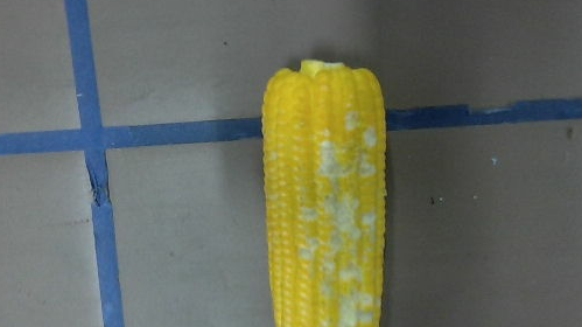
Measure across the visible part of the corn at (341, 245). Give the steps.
True span ≈ 4.7 cm
Edge pixels: (268, 245), (383, 245)
Span in pixels = 383 - 268 = 115 px
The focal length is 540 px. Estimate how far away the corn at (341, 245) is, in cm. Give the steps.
Depth = focal length * true span / span in pixels = 540 * 4.7 / 115 = 22.1 cm
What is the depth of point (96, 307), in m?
0.263
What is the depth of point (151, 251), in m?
0.259
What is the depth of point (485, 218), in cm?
25.7
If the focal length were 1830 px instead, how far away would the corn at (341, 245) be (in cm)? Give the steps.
Depth = focal length * true span / span in pixels = 1830 * 4.7 / 115 = 74.8 cm
